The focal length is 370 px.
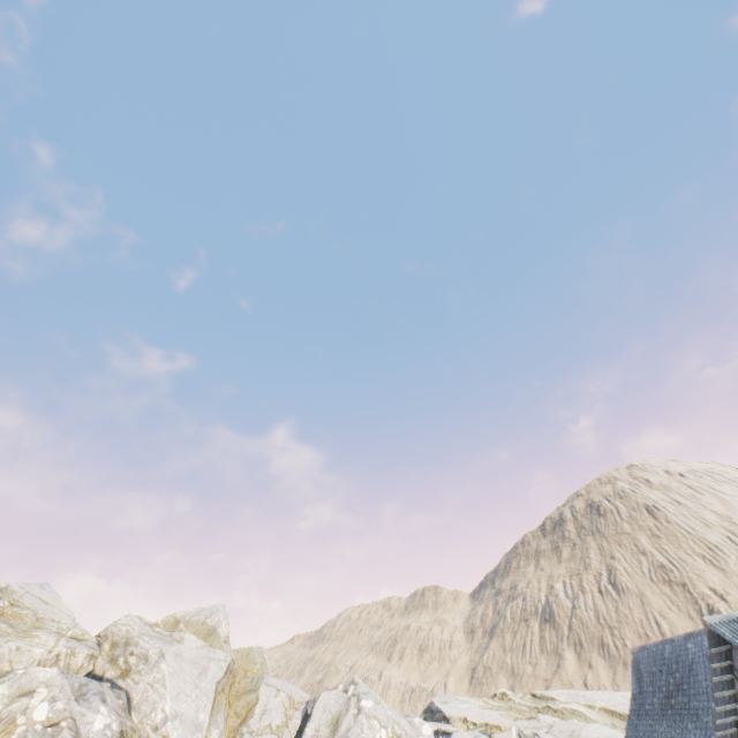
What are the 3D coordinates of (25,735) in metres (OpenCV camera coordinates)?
(-12.83, 13.70, 13.80)

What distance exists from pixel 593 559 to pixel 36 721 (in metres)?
89.4

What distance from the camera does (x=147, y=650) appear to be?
1944 centimetres

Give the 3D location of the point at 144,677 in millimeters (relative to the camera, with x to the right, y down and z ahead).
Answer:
(-11150, 15334, 18344)

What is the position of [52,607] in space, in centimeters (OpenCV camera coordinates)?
(-1809, 1361, 2109)

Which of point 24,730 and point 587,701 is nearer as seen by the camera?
point 24,730

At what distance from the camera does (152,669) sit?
1864cm

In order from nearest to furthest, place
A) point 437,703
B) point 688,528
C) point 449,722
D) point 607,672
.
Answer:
point 449,722, point 437,703, point 607,672, point 688,528

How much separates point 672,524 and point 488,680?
4622 centimetres

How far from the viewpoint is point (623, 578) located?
66.4 meters

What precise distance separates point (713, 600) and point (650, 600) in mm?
8381

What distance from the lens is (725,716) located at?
11367 millimetres

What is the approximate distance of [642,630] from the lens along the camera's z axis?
55969mm

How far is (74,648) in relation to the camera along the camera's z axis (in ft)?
61.0

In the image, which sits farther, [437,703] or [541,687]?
[541,687]

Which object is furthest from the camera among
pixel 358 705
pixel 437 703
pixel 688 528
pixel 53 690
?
pixel 688 528

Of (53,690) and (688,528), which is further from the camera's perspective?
(688,528)

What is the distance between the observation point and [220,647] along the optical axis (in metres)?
22.2

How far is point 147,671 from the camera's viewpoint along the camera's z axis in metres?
18.6

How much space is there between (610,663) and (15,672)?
70.9 m

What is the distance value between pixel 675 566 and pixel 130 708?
8023 cm

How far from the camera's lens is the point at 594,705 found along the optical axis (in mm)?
27500

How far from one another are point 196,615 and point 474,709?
2215 cm
